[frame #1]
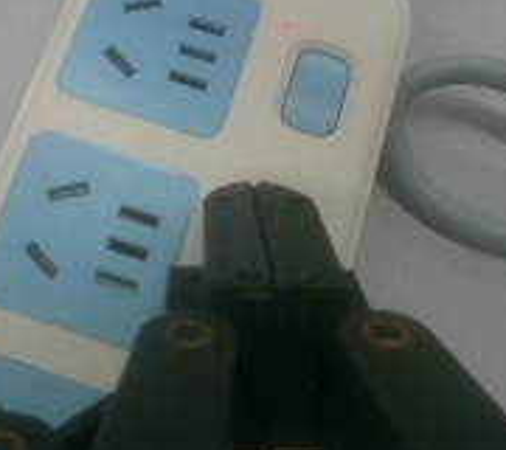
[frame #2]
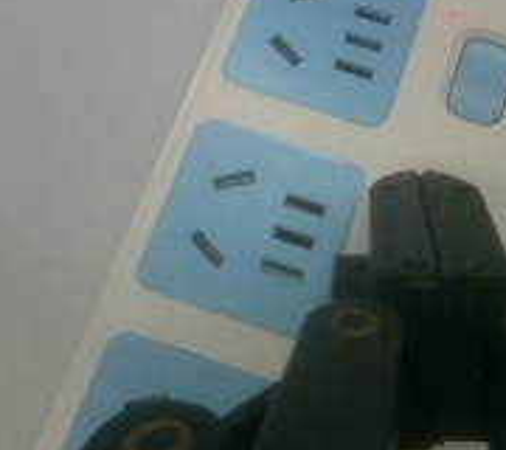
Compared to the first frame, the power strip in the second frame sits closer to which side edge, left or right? right
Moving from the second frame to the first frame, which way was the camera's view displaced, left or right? right
